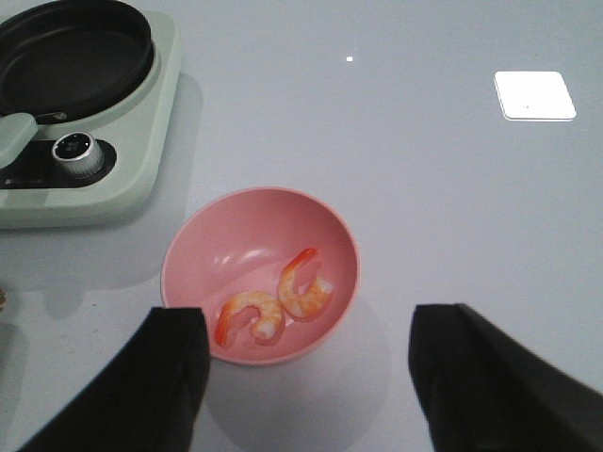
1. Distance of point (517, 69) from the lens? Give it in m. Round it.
0.51 m.
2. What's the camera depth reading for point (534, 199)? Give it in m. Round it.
0.41 m.
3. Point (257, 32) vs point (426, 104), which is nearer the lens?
Point (426, 104).
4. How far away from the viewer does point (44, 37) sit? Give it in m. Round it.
0.47 m.
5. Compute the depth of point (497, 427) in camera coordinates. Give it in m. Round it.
0.08 m.
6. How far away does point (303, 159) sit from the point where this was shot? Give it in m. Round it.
0.45 m.
